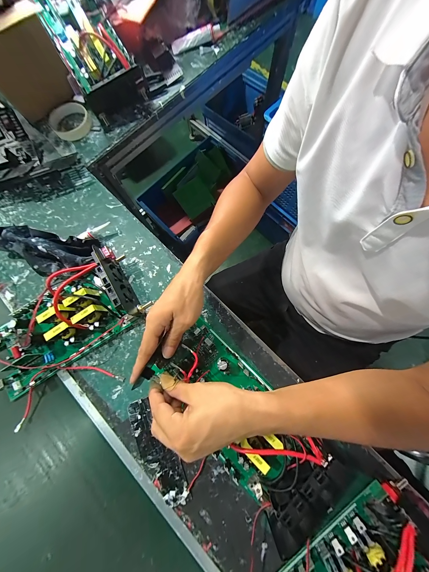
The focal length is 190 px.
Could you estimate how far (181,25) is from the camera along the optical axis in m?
0.471

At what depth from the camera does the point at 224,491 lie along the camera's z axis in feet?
0.927

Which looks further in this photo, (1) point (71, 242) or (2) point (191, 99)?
(2) point (191, 99)

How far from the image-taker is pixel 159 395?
0.754 ft

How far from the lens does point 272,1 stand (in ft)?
1.607

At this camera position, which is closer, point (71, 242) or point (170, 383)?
point (170, 383)

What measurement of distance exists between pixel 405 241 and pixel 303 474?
1.003 ft

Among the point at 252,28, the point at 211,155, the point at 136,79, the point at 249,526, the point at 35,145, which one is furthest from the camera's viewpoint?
the point at 211,155

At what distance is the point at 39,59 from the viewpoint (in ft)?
1.146

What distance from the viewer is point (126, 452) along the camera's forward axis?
0.990 feet

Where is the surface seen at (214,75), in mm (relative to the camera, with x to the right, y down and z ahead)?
(1, -537, 486)

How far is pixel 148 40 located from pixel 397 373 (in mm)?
828

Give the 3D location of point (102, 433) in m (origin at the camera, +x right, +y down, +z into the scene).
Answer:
(-0.182, 0.241, 0.310)

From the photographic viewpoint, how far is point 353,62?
6.61 inches

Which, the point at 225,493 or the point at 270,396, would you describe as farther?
the point at 225,493

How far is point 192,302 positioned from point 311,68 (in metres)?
0.280

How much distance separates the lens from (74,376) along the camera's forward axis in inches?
12.84

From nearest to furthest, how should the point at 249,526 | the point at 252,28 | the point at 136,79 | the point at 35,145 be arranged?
the point at 249,526 < the point at 136,79 < the point at 35,145 < the point at 252,28

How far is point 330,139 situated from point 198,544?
0.555 metres

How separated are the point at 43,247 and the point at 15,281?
0.416 ft

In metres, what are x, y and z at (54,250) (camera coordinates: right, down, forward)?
(-0.263, -0.059, 0.312)

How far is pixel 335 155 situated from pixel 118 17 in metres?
0.581

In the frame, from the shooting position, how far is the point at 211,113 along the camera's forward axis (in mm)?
1049
